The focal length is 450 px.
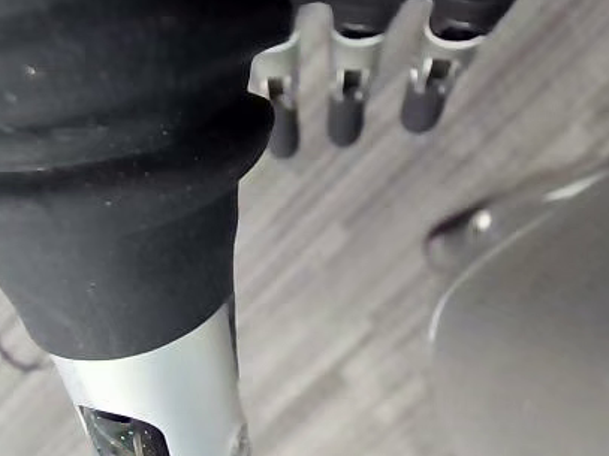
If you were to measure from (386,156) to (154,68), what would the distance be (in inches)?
21.33

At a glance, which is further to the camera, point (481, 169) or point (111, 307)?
point (481, 169)

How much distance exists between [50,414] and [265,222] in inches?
19.29

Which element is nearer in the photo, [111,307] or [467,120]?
[111,307]

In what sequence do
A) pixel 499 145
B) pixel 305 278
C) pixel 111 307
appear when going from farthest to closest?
pixel 305 278
pixel 499 145
pixel 111 307

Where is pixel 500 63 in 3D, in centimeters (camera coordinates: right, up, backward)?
(23.2, 19.4, -52.3)

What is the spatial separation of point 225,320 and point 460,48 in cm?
11.7

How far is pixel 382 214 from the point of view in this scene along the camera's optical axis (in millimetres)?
569

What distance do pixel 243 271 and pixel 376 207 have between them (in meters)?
0.21

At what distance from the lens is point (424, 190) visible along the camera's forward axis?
551 millimetres

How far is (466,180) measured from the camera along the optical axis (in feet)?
1.75

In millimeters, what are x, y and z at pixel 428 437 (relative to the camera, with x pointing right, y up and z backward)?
(146, -245, -545)

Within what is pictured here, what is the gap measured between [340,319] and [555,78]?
383mm

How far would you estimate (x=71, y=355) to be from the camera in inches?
2.94

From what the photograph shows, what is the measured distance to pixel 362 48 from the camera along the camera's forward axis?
0.483 feet

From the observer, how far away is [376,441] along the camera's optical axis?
0.57 m

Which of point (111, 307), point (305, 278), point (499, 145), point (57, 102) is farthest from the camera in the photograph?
point (305, 278)

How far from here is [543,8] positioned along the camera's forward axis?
50.8 cm

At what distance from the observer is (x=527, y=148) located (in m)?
0.51

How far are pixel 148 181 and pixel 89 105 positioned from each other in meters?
0.01

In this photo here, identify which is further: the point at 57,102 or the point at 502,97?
the point at 502,97

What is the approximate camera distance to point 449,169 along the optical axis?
1.771 feet

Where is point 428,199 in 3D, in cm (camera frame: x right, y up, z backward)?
(15.2, 3.4, -54.9)
